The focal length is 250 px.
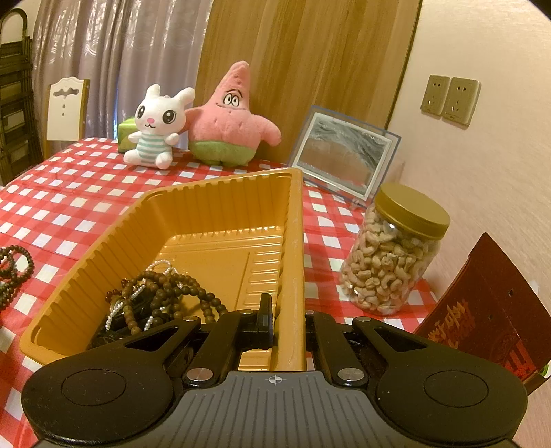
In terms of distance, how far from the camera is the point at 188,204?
0.952 ft

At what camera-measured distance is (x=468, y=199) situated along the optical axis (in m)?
0.295

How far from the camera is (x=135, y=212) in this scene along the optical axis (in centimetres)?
24.4

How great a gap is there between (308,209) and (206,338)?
1.361 feet

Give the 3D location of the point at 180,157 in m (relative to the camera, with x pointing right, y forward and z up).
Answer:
(-0.225, 0.557, 0.191)

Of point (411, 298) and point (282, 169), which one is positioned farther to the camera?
point (411, 298)

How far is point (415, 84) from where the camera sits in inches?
17.67

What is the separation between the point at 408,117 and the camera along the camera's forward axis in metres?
0.485

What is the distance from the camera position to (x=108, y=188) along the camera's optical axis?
39.5 centimetres

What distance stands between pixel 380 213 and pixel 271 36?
502mm

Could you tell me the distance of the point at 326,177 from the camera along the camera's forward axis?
54.2 centimetres

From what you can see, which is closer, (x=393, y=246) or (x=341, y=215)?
(x=393, y=246)

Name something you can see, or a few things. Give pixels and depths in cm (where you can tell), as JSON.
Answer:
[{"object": "necklace", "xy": [14, 269]}, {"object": "white bunny plush", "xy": [155, 131], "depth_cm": 44.2}, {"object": "dark red box", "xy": [482, 317], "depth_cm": 11.9}, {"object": "pink star plush", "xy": [231, 121], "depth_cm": 48.0}]

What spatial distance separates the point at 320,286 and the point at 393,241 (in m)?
0.107

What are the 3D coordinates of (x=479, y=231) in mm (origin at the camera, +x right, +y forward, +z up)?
(277, 270, 9)

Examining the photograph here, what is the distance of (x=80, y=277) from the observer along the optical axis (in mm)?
154

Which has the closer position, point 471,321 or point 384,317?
point 471,321

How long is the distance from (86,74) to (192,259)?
69.44 inches
